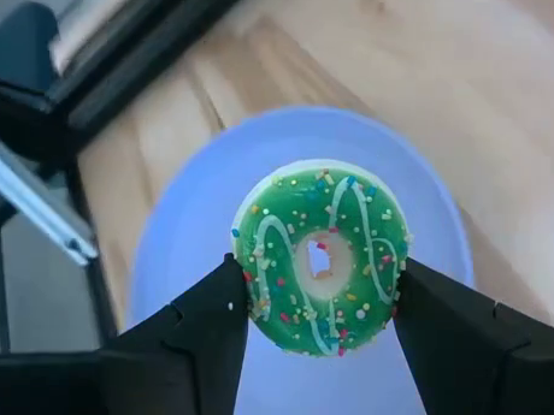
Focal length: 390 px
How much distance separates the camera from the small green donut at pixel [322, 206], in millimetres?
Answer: 94
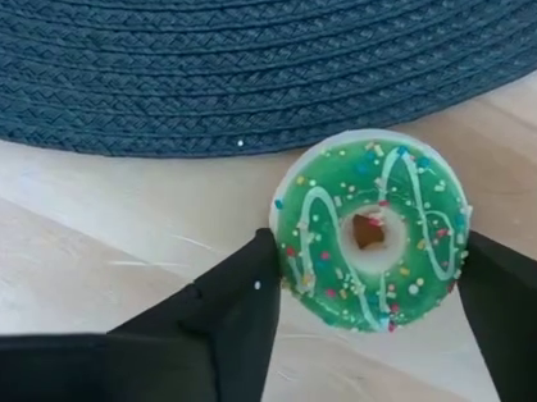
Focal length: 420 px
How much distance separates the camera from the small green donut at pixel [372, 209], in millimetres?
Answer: 94
